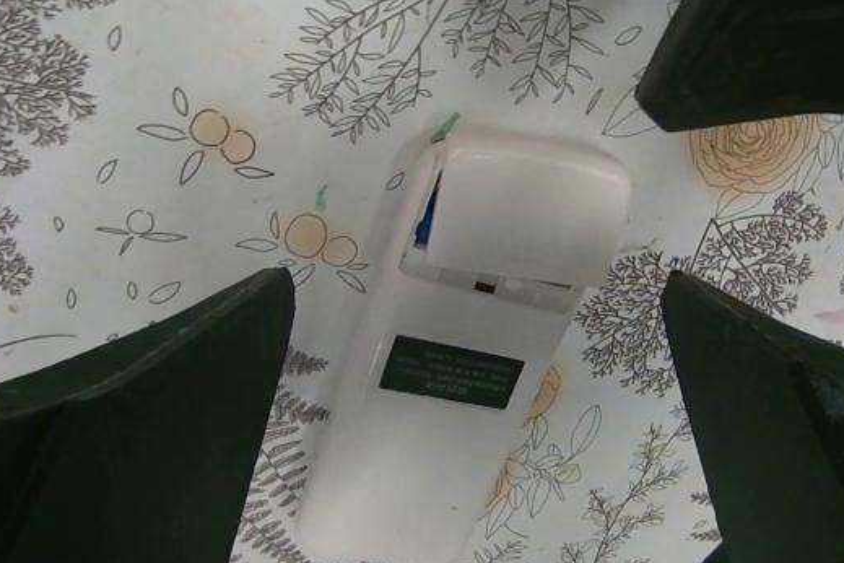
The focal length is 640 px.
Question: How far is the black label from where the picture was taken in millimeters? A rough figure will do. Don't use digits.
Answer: one hundred seventy-one millimetres

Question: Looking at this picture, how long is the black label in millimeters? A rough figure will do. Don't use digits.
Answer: thirty-seven millimetres

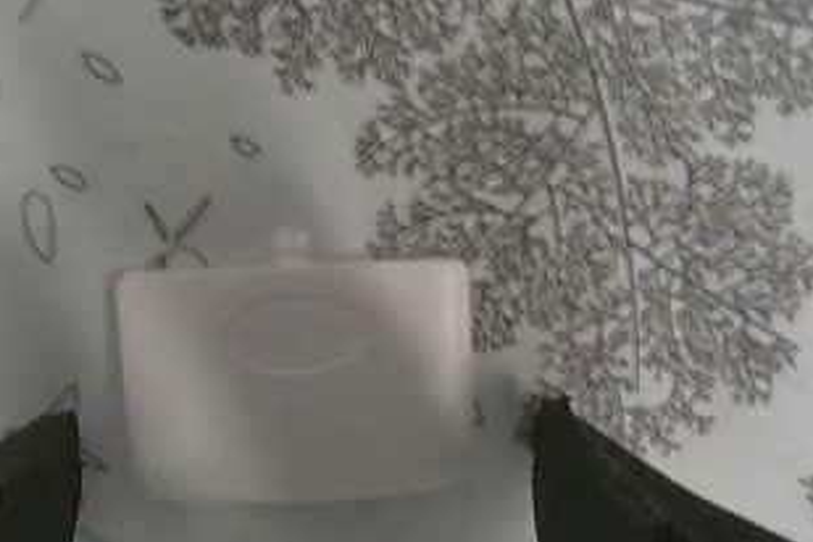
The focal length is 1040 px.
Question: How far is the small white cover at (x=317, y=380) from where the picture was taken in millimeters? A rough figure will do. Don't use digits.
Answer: one hundred fifty millimetres

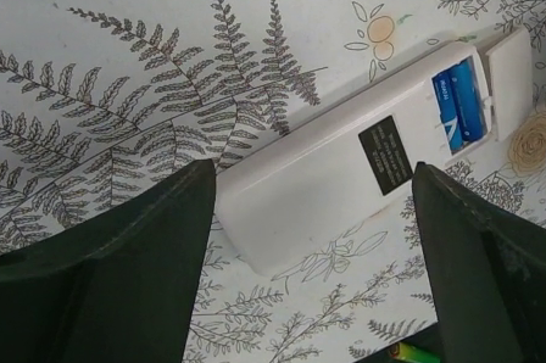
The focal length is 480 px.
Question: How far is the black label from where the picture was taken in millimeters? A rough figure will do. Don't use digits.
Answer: two hundred one millimetres

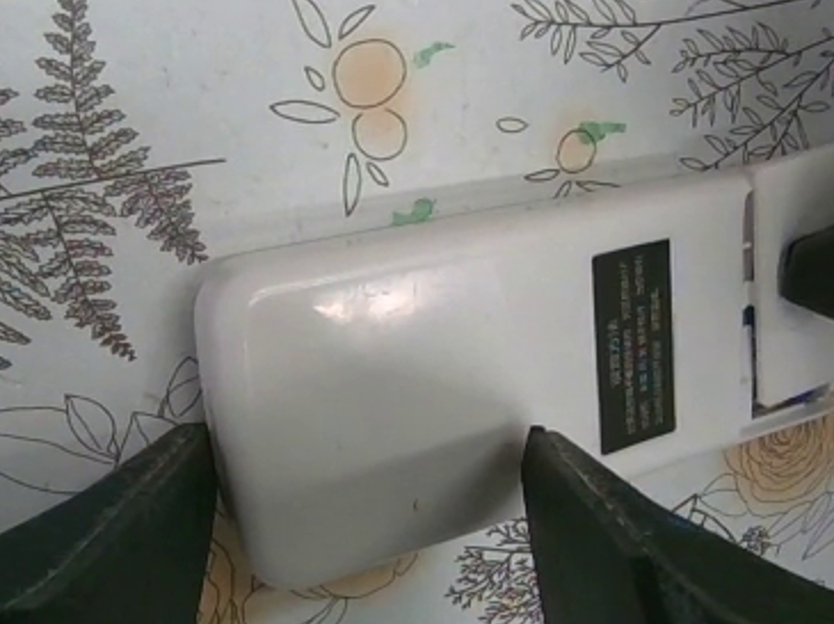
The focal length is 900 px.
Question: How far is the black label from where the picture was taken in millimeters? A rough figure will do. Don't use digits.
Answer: one hundred fifty-four millimetres

